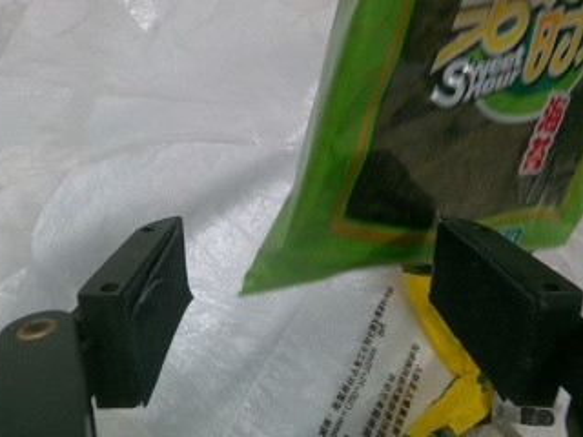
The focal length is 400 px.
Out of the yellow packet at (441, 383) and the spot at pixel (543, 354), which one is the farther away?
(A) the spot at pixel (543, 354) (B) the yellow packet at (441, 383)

(B)

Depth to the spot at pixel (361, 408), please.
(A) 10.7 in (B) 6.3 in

(B)

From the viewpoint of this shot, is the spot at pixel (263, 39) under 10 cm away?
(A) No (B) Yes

(A)

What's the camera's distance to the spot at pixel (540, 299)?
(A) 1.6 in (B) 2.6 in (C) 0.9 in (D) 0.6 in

(B)

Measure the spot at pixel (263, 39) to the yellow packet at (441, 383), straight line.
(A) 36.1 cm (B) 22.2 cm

(B)

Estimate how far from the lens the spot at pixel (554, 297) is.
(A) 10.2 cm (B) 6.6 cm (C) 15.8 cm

(B)

